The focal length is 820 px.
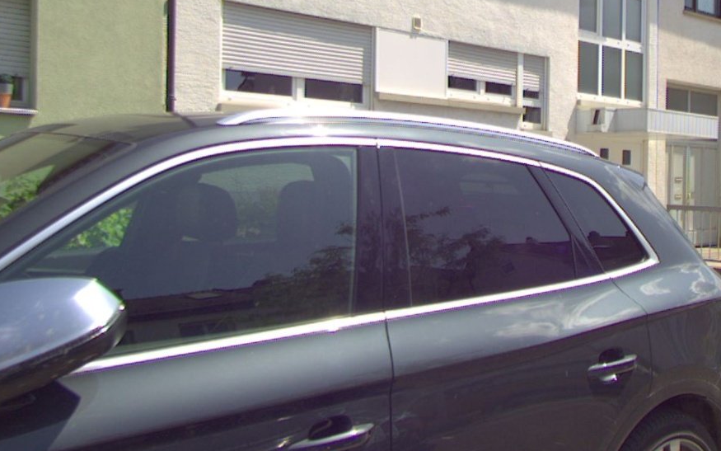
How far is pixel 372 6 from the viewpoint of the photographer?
11663mm

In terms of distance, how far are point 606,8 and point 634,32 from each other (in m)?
1.48

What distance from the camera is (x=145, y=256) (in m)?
3.23

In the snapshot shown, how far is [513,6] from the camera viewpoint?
13.4 m

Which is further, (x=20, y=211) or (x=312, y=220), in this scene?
(x=312, y=220)

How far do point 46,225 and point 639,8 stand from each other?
16.3 metres

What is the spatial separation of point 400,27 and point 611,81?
6683 mm

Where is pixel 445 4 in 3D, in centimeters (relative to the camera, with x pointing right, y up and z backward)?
(132, 330, -1250)

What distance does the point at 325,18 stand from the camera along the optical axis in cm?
1129

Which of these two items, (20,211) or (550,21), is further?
(550,21)

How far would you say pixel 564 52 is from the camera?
46.7ft

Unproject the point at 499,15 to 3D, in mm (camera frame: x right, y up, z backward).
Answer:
(2302, 3336, -13234)

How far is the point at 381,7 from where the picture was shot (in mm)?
11764

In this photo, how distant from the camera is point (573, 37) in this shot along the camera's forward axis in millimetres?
14393

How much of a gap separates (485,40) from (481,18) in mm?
348

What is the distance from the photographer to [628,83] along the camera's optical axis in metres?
16.3

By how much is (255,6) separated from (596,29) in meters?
7.26

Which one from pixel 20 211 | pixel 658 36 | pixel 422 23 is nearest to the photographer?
pixel 20 211

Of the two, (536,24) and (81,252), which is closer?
(81,252)

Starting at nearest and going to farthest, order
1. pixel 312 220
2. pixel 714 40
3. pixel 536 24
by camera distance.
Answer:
pixel 312 220
pixel 536 24
pixel 714 40

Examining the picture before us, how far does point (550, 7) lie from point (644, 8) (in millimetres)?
3053

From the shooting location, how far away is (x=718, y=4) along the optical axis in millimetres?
17923

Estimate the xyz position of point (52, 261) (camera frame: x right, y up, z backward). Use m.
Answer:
(-1.11, -0.12, -3.06)
